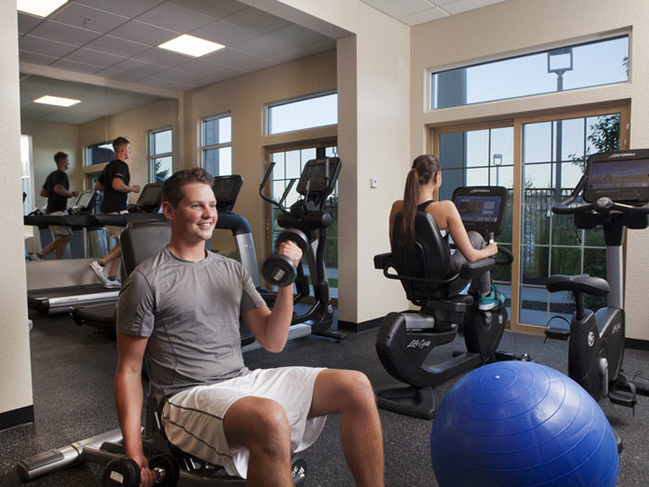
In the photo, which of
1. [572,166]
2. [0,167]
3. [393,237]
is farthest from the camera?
[572,166]

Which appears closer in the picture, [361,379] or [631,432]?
[361,379]

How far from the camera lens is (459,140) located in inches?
187

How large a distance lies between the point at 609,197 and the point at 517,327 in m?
2.03

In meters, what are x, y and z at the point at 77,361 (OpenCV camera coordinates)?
(-1.73, 0.83, 3.59)

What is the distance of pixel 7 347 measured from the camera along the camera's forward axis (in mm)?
2403

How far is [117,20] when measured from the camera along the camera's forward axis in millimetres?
4641

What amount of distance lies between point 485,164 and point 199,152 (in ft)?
13.0

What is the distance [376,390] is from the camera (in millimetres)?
2849

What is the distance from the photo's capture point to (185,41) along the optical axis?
17.1 feet

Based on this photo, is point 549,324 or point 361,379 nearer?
point 361,379

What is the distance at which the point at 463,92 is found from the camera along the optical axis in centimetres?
467

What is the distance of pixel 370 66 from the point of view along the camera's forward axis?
4528 millimetres

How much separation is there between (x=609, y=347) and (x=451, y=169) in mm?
2564

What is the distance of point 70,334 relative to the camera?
4.42m

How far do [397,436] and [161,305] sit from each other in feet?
4.42

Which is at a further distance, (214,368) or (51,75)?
(51,75)

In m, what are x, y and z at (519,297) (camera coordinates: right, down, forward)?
(1.68, 0.46, 4.46)

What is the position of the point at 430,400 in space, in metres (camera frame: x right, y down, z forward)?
(0.55, 0.81, 2.67)

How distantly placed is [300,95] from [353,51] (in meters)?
1.42

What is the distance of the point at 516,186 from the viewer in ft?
14.4

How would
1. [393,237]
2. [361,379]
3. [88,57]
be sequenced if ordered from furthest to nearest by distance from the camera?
[88,57] → [393,237] → [361,379]

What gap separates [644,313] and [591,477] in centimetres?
293
